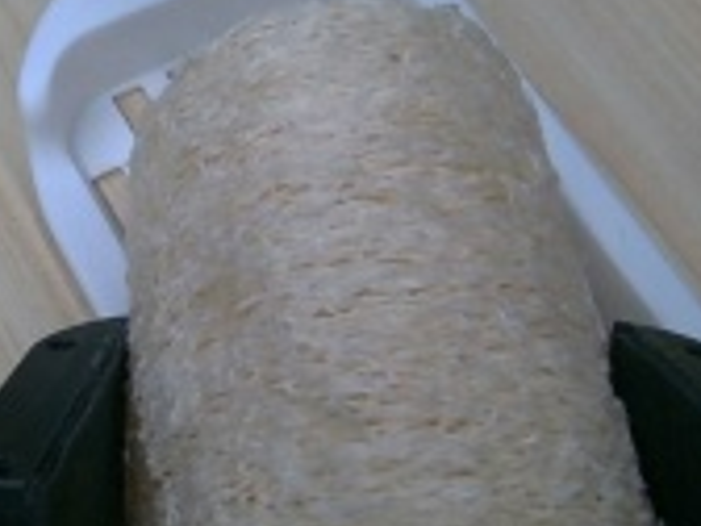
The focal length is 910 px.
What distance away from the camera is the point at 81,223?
12.4 centimetres

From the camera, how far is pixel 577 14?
15.7 cm

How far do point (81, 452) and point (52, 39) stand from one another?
0.237ft

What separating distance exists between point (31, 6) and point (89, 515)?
0.326ft

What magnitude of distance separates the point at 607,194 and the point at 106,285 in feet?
0.224

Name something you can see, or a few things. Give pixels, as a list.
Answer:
- tan loofah roll [352,423]

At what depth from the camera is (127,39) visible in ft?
0.424

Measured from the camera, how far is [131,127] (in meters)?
0.135

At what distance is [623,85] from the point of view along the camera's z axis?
5.98 inches

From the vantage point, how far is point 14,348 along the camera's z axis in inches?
4.74

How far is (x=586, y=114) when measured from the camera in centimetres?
14.9

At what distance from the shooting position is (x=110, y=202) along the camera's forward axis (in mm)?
130

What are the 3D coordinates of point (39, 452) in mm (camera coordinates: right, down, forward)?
(-23, 14, 65)

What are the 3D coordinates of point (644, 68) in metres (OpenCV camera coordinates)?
(0.048, -0.031, 0.154)
